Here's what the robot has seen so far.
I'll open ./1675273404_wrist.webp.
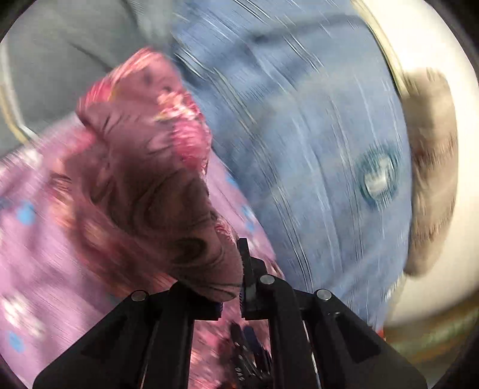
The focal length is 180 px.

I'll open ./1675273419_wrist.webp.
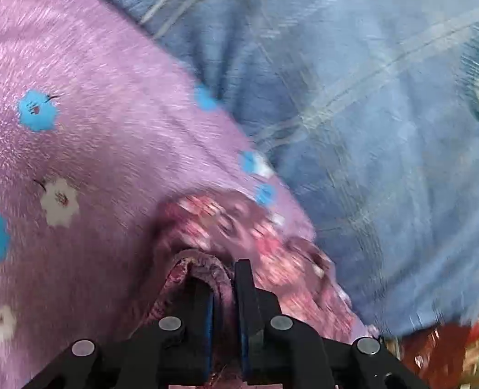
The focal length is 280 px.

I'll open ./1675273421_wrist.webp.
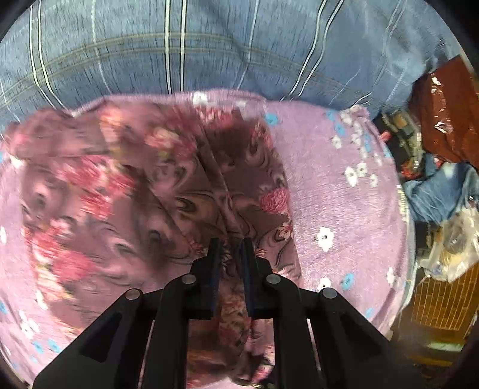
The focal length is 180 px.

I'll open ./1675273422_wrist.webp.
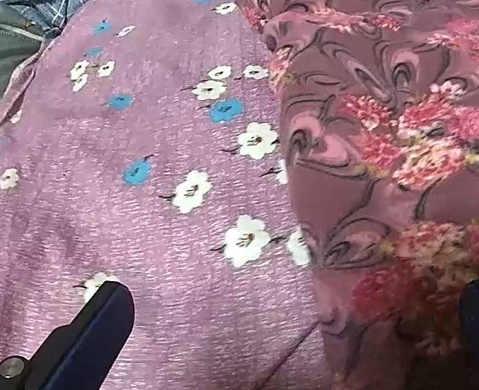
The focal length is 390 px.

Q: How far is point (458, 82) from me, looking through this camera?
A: About 6.7 in
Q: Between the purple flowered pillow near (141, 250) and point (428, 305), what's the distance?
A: About 6.0 in
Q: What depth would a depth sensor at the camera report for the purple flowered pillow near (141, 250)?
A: About 8.4 in
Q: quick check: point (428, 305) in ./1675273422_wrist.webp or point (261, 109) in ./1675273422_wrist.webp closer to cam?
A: Point (428, 305) in ./1675273422_wrist.webp
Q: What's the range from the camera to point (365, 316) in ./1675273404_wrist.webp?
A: About 18.2 in
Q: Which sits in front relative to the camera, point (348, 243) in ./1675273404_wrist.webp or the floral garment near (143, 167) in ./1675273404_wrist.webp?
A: The floral garment near (143, 167) in ./1675273404_wrist.webp
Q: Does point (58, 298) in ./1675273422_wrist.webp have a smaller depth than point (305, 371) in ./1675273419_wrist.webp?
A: No
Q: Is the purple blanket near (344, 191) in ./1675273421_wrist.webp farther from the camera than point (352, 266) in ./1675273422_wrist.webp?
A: Yes
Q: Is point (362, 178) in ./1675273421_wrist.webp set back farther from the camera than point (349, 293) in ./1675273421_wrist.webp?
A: Yes
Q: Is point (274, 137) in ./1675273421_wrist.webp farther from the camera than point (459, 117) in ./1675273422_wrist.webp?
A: Yes
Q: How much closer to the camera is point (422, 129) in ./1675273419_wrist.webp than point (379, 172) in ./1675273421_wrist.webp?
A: 1.7 in
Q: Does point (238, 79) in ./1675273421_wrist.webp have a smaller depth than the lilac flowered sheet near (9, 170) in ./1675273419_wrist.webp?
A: No
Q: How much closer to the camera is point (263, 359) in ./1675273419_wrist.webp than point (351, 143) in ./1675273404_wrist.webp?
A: 6.5 in
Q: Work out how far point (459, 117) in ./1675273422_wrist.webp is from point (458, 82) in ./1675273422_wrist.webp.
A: About 1.0 in
